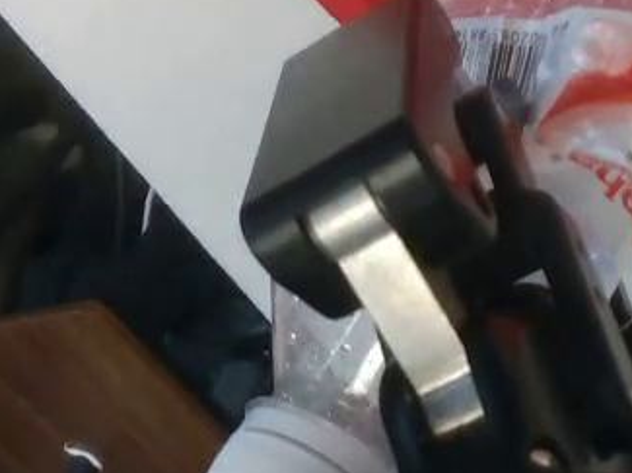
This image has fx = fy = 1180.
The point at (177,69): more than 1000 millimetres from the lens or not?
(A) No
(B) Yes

(A) No

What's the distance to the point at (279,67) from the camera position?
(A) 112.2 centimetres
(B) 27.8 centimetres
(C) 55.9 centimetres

(C) 55.9 centimetres

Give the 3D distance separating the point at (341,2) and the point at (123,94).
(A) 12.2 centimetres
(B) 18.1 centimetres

(B) 18.1 centimetres

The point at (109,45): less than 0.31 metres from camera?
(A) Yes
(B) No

(B) No

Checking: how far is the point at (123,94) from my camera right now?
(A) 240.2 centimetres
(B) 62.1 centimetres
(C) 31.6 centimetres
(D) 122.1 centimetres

(B) 62.1 centimetres

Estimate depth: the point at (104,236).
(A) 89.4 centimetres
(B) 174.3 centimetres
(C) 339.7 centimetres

(B) 174.3 centimetres

